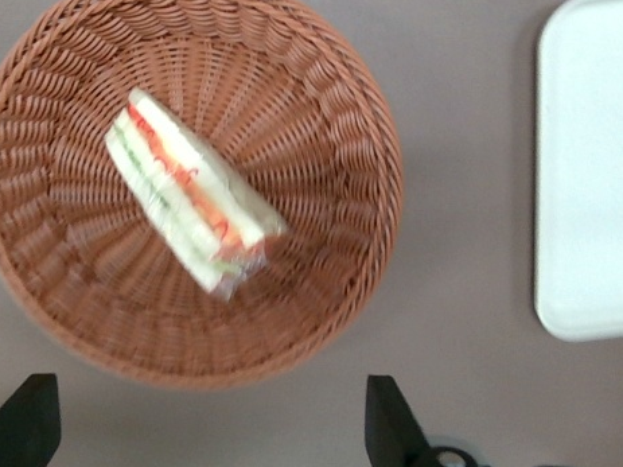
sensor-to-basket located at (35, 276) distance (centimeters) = 38.2
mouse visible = no
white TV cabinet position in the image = not in the image
